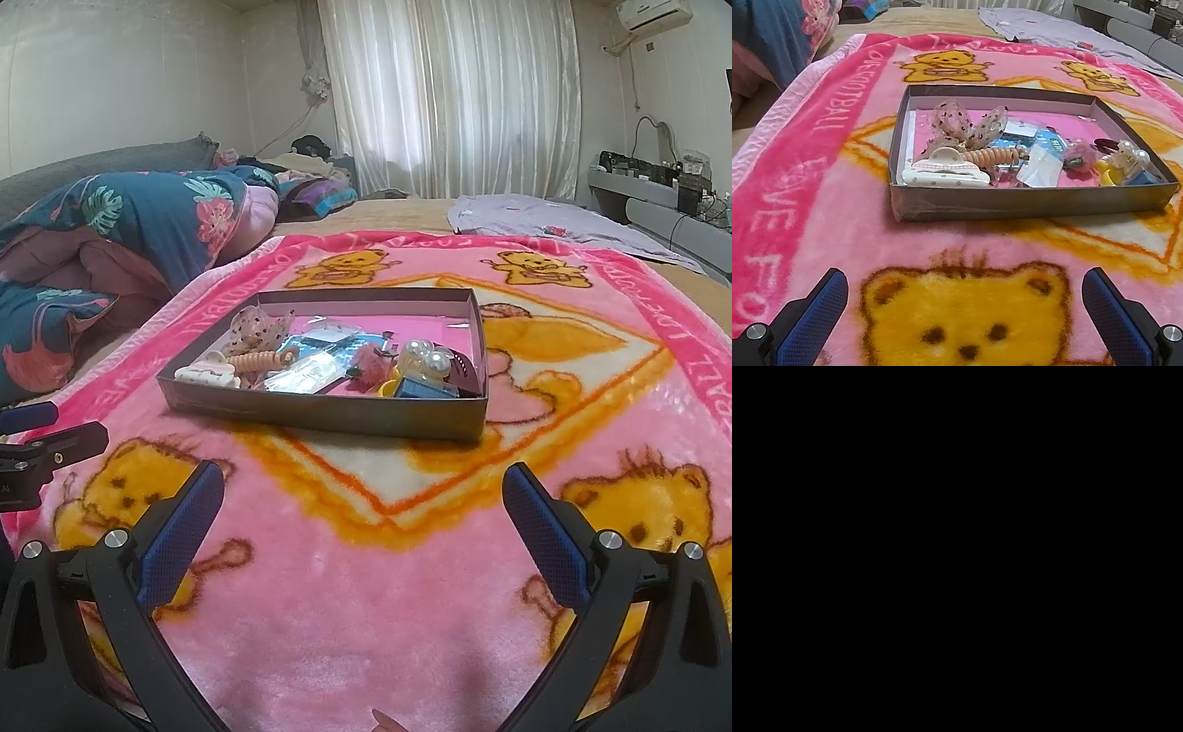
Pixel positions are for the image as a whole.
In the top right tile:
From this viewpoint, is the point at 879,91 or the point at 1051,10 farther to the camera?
the point at 1051,10

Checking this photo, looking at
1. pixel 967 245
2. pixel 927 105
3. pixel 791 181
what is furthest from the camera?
pixel 927 105

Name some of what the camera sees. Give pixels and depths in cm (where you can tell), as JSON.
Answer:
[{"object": "pink teddy-bear blanket", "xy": [964, 340], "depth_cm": 16.2}, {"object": "shallow grey cardboard tray", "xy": [1029, 202], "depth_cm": 23.8}, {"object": "dotted bow", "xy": [969, 125], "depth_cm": 31.1}, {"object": "beige coil tie", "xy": [1001, 155]}, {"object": "clear packet", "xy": [1041, 172]}]

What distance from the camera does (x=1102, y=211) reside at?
259 mm

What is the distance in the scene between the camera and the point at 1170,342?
0.055 metres

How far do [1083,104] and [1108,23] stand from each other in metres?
2.382

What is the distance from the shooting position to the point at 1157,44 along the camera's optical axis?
1566 millimetres

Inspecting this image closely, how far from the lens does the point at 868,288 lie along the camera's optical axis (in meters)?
0.189

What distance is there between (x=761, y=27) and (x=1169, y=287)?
0.619 metres

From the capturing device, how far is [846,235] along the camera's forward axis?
226mm

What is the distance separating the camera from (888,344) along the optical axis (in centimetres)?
15.6

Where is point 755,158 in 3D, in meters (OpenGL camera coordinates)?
(-0.265, 0.035, -0.311)

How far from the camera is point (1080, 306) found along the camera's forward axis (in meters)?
0.180

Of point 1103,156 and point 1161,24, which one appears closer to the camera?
point 1103,156

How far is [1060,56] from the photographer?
721 millimetres

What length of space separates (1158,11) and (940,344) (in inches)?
109.15

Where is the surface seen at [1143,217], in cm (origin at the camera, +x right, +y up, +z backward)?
(20.1, -3.6, -26.4)

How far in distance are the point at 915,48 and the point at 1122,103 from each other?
1.656 ft
